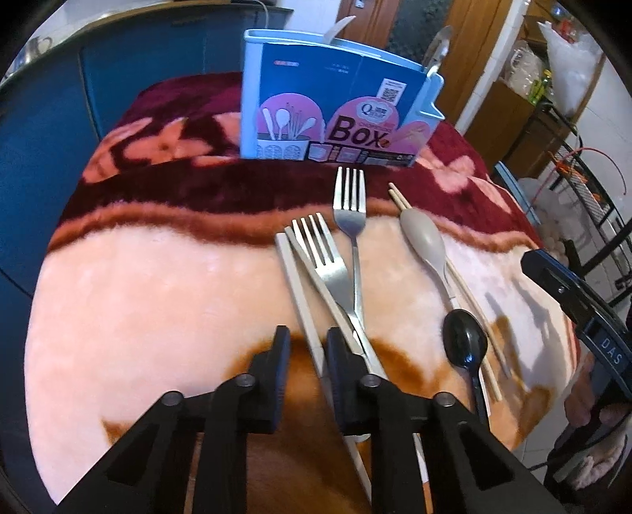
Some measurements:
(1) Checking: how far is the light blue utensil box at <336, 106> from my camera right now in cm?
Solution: 15.2 cm
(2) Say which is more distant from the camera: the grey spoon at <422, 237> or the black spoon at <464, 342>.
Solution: The grey spoon
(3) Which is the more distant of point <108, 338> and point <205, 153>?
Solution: Point <205, 153>
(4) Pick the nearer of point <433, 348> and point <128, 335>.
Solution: Point <128, 335>
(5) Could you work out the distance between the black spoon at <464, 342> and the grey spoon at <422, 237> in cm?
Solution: 7.9 cm
